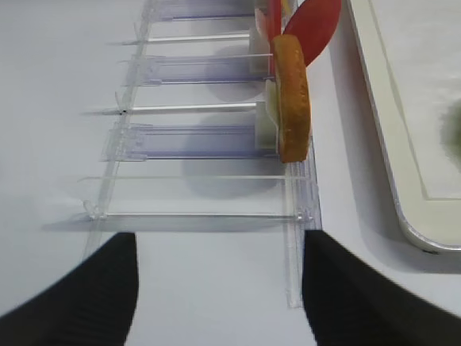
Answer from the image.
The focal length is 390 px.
From the viewpoint of this photo, the tray at pixel (x=407, y=195) is 31 cm away.
The lateral offset of the tray at pixel (x=407, y=195) from the gripper fingertips is 15 cm right.
